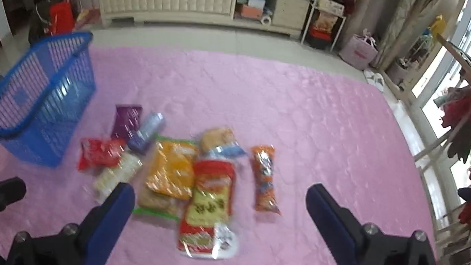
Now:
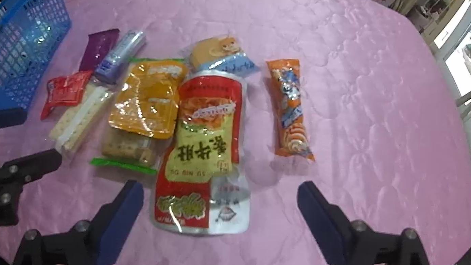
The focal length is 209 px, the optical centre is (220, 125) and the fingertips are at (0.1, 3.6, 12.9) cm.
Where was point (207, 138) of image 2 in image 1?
[213, 200]
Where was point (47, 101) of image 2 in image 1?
[83, 156]
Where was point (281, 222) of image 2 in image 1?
[259, 252]
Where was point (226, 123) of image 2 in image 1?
[225, 191]
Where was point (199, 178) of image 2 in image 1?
[208, 223]
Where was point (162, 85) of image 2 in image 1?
[182, 162]
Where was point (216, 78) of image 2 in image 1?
[219, 162]
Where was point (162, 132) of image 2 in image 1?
[184, 194]
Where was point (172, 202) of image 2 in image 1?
[190, 238]
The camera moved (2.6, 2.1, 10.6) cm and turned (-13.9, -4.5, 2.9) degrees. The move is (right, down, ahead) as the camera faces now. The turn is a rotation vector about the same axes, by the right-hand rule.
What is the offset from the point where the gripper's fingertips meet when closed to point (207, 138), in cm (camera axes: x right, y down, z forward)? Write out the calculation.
In image 1: (213, 200)
Lens distortion: small
Without the rotation = (213, 200) rotated by (13.9, 4.5, -2.9) degrees = (232, 146)
Shift in x = 232 - 207 = 25 px
Pixels from centre = 232 - 220 = 12 px
Depth = (focal length * move right - pixels from centre * move ahead) / shift = (209 * 2.6 - 12 * 10.6) / 25 = (543.4 - 127.2) / 25 = 416.2 / 25 = 16.6 cm
Right of the camera = (x - centre x) * depth / focal length = (207 - 220) * 16.6 / 209 = -1.0 cm
Down from the camera = (y - centre y) * depth / focal length = (138 - 125) * 16.6 / 209 = 1.0 cm
Offset = (right, down, depth) - fingertips = (-1.0, 1.0, 16.6) - (0.1, 3.6, 12.9) = (-1.1, -2.6, 3.7) cm
Between the fingers? no
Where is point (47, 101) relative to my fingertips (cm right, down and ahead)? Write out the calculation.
In image 1: (83, 156)
Lens distortion: too large to triangulate
Estimated depth: about 19.8 cm
Right of the camera: about -22.2 cm
Down from the camera: about -3.1 cm
Offset = (right, down, depth) - fingertips = (-22.2, -3.1, 19.8) - (0.1, 3.6, 12.9) = (-22.3, -6.7, 6.9) cm
Between the fingers? no
